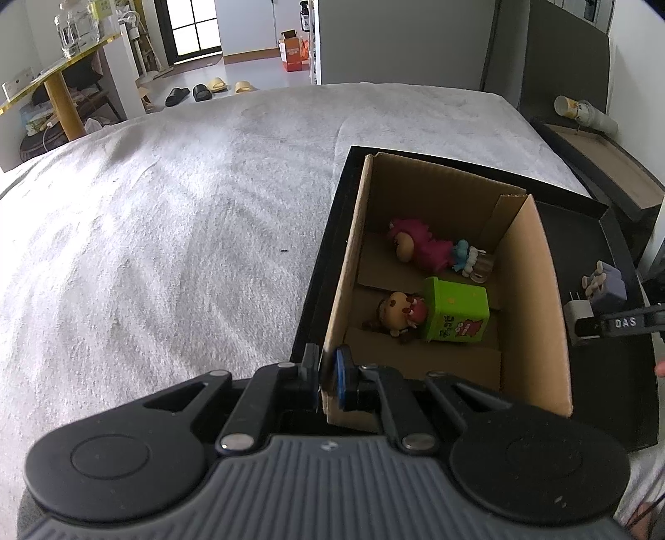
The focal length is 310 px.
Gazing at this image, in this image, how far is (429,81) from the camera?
4.097 ft

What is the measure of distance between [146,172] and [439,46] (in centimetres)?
141.0

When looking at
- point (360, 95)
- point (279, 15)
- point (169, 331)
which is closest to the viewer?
point (169, 331)

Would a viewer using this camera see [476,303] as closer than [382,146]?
Yes

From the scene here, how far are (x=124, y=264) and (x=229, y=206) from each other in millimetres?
137

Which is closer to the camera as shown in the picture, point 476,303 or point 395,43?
point 476,303

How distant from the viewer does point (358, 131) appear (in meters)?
0.429

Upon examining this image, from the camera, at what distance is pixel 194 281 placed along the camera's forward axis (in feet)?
0.876

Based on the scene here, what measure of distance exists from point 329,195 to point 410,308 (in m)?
0.181

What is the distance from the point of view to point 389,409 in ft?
0.234

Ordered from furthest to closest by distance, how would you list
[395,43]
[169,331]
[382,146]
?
[395,43]
[382,146]
[169,331]

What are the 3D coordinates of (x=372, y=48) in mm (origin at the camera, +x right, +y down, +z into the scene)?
(211, -1078, 1142)

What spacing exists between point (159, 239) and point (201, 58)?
382.7cm

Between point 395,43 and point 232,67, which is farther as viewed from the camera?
point 232,67

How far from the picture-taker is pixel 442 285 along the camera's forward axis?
0.199 meters

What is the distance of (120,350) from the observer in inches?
8.93

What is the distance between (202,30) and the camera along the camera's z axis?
2.524 m

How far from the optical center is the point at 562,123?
20.99 inches

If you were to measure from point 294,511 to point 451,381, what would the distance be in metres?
0.061

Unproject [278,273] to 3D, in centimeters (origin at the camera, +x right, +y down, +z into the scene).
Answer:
(-4.3, -0.4, 27.0)

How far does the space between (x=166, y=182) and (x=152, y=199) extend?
3.8 cm

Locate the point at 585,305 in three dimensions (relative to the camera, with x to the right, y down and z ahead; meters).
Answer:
(0.244, 0.026, 0.215)

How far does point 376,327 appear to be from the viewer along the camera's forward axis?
220mm
